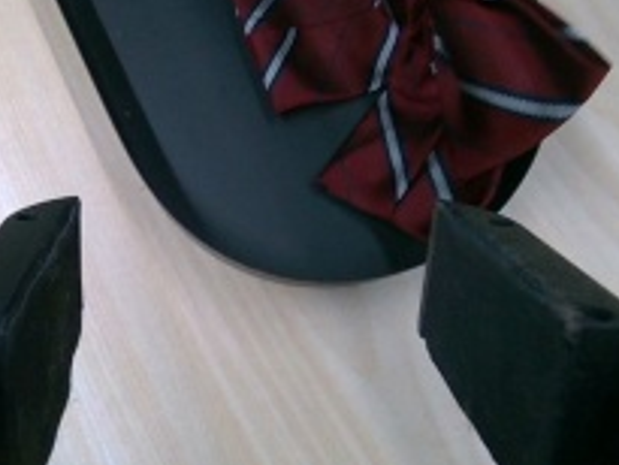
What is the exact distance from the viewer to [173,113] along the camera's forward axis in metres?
0.253

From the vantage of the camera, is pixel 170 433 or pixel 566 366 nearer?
pixel 566 366

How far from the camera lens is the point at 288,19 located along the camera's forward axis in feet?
0.846

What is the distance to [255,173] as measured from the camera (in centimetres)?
25.3

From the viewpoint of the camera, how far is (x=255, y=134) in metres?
0.255

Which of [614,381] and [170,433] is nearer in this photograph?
[614,381]

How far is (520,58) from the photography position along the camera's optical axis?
7.86 inches

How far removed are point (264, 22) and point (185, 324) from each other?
121mm

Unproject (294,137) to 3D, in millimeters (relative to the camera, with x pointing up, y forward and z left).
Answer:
(37, 257, 7)

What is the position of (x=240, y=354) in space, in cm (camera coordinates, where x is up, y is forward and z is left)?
(-4.5, 24.4, 2.6)

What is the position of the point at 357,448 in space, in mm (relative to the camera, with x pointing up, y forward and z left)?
(-76, 244, -16)

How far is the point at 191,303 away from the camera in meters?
0.245

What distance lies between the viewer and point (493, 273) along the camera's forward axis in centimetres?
8.9

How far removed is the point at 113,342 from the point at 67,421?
0.107ft

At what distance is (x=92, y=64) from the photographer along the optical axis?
0.251m

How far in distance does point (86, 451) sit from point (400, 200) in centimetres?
14.5

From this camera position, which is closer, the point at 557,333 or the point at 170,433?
the point at 557,333

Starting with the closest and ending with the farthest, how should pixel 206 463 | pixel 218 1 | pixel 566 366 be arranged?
1. pixel 566 366
2. pixel 206 463
3. pixel 218 1

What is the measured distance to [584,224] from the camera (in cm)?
26.5

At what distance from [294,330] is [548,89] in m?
0.117

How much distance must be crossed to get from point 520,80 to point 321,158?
0.265 ft

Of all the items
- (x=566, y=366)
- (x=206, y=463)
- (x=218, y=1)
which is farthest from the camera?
(x=218, y=1)

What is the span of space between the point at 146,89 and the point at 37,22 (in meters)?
0.057
